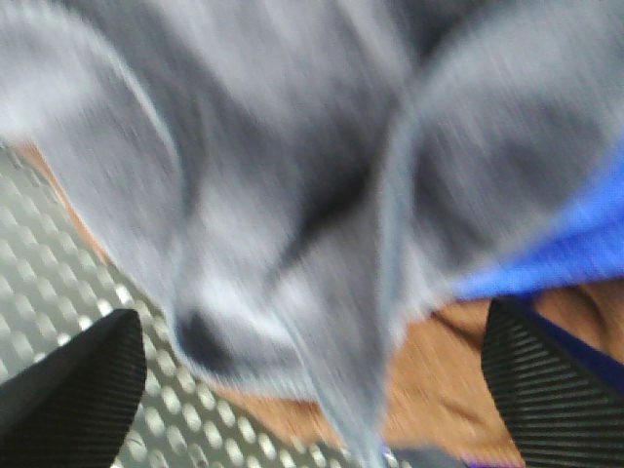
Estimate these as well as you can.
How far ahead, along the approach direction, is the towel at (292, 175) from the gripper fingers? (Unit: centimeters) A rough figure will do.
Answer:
4cm
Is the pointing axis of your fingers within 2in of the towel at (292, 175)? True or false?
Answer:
true
